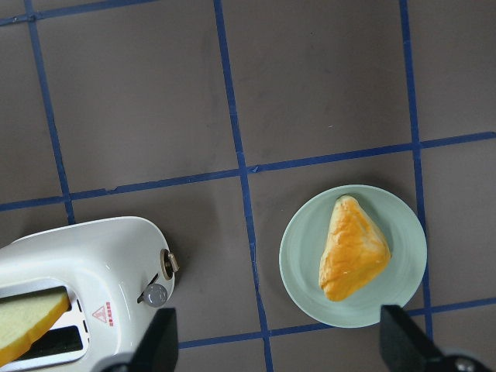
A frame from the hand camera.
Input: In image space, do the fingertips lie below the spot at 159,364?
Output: no
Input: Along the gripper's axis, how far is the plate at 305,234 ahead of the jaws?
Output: 336 mm
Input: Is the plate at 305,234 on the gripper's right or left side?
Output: right
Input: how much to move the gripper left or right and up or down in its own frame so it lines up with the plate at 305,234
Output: 65 mm to the right, then 41 mm down
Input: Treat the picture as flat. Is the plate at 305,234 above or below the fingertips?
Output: above
